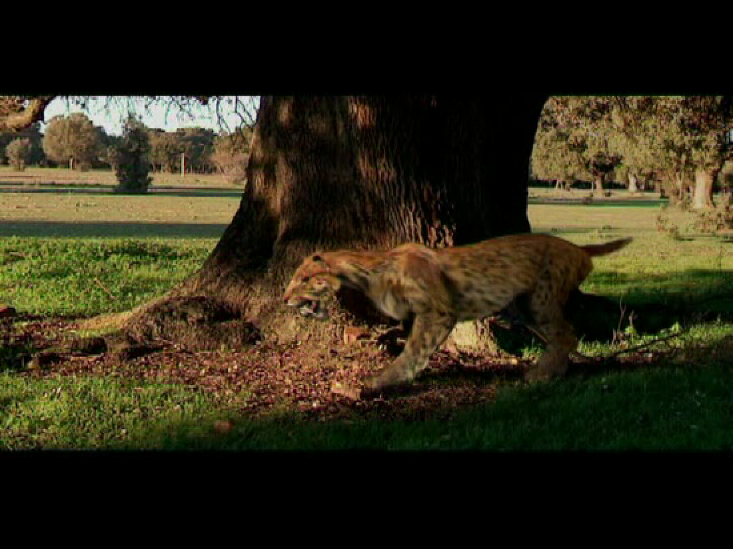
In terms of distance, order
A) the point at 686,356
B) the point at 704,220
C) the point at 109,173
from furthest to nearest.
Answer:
the point at 109,173
the point at 704,220
the point at 686,356

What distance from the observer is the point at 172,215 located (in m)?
33.2

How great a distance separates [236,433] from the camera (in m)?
5.64

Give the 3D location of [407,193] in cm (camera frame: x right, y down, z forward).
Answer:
(34, -67, 702)

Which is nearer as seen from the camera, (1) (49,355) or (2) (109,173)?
(1) (49,355)

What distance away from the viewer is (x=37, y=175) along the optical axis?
215 feet

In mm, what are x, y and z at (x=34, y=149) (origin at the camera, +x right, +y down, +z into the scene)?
(-23187, -8737, 59156)

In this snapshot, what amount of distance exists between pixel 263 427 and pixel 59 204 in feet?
116

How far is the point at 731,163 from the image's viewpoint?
2909cm

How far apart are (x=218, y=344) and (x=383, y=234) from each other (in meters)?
1.84

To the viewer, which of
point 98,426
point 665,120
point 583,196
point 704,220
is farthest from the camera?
point 583,196

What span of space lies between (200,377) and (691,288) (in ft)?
38.1

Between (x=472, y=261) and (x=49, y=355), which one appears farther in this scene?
(x=49, y=355)

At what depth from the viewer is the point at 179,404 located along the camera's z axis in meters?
6.30

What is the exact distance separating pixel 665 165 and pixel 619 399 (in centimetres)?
1654

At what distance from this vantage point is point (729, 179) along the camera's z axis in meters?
31.2

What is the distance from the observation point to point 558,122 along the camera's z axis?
1711 centimetres

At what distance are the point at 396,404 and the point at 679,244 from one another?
2012cm

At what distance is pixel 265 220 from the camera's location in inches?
341

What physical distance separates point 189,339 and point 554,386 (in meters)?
3.57

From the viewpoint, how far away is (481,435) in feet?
17.6

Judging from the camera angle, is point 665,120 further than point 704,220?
No

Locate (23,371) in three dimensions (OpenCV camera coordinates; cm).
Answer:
(-314, 89, 777)
